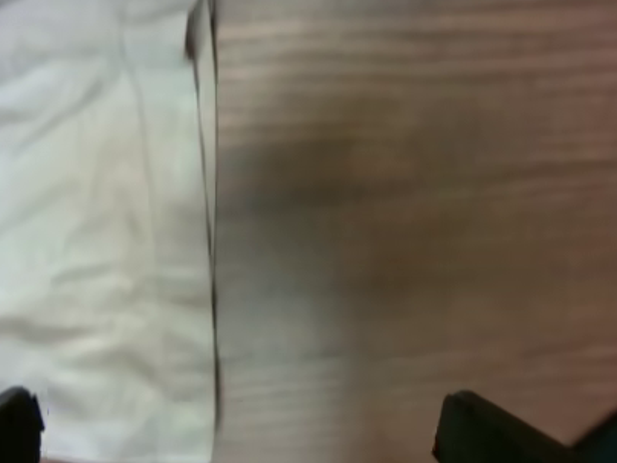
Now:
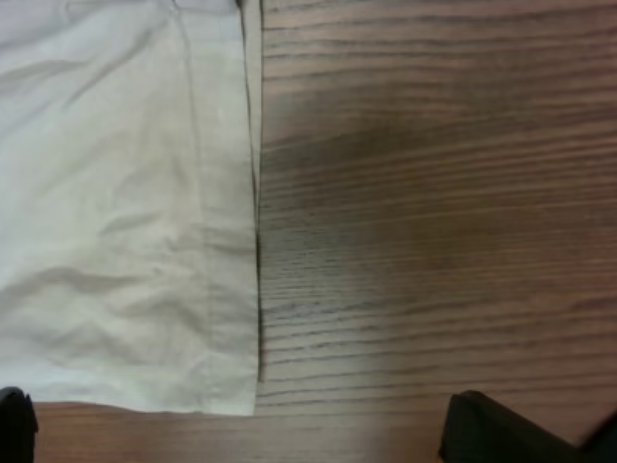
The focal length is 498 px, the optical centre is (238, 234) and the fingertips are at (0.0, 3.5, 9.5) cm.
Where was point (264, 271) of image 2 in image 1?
[221, 320]
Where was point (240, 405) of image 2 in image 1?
[196, 457]
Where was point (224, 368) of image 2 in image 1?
[179, 419]
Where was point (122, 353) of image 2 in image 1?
[73, 406]
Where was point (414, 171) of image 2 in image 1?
[368, 223]
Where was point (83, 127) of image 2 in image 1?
[32, 176]
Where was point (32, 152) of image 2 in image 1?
out of view
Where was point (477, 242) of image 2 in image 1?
[431, 291]
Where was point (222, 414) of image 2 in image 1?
out of view
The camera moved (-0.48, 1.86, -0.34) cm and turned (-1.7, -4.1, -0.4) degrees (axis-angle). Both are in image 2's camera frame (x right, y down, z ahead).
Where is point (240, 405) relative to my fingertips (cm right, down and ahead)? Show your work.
In image 1: (196, 457)
Lens distortion: small
With the camera's turn undone = (196, 457) rotated by (1.7, 4.1, 0.4) degrees = (231, 439)
Disparity in y = 439 - 405 = 34 px
Pixels from centre = 439 - 234 = 205 px
Depth = (focal length * move down - pixels from centre * move ahead) / disparity = (498 * 1.86 - 205 * (-0.34)) / 34 = (926.28 - (-69.7)) / 34 = 995.98 / 34 = 29.3 cm
Right of the camera = (x - centre x) * depth / focal length = (240 - 238) * 29.3 / 498 = 0.1 cm
Down from the camera = (y - centre y) * depth / focal length = (405 - 234) * 29.3 / 498 = 10.1 cm
From the fingertips = (right, down, depth) - fingertips = (0.1, 10.1, 29.3) - (0.0, 3.5, 9.5) = (0.1, 6.6, 19.8) cm
Would the fingertips close on that exact spot? no
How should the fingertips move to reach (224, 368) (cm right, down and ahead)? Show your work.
In image 1: (179, 419)
Lens distortion: small
With the camera's turn undone = (179, 419) rotated by (1.7, 4.1, 0.4) degrees = (214, 401)
Disparity in y = 401 - 368 = 33 px
Pixels from centre = 401 - 234 = 167 px
Depth = (focal length * move down - pixels from centre * move ahead) / disparity = (498 * 1.86 - 167 * (-0.34)) / 33 = (926.28 - (-56.78)) / 33 = 983.06 / 33 = 29.8 cm
Right of the camera = (x - centre x) * depth / focal length = (224 - 238) * 29.8 / 498 = -0.8 cm
Down from the camera = (y - centre y) * depth / focal length = (368 - 234) * 29.8 / 498 = 8.0 cm
From the fingertips = (right, down, depth) - fingertips = (-0.8, 8.0, 29.8) - (0.0, 3.5, 9.5) = (-0.8, 4.5, 20.3) cm
Would the fingertips close on that exact spot? no
